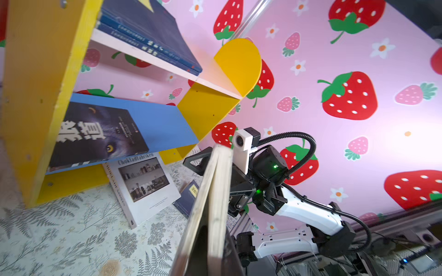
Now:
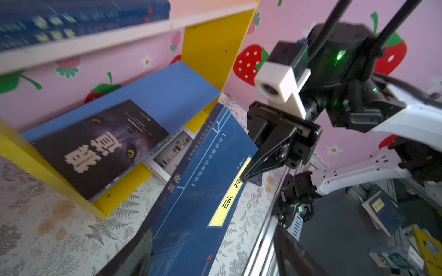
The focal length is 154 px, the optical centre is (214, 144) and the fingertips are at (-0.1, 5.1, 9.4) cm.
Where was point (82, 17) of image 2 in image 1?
[166, 51]
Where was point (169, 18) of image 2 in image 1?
[197, 76]
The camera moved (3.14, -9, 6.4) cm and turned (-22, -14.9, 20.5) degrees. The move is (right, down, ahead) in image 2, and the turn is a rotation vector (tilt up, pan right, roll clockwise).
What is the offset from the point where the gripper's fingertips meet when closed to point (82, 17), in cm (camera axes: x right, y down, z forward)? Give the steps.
In image 1: (166, 51)
Lens distortion: small
With the camera's turn undone = (166, 51) rotated by (22, 14.9, -20.5) degrees = (149, -18)
Parallax in x = 149 - 82 = 67 px
Pixels from centre = 149 - 214 = -65 px
Depth = (focal length × move right - pixels from centre × move ahead) / parallax = (154 × 3.14 - (-65) × 6.4) / 67 = (483.56 - (-416)) / 67 = 899.56 / 67 = 13.4 cm
Right of the camera ≈ -11.4 cm
Down from the camera ≈ -10.4 cm
Offset = (right, down, depth) - fingertips = (-11.4, -10.4, 13.4) - (-0.1, 5.1, 9.4) = (-11.3, -15.5, 4.0) cm
Between the fingers? no
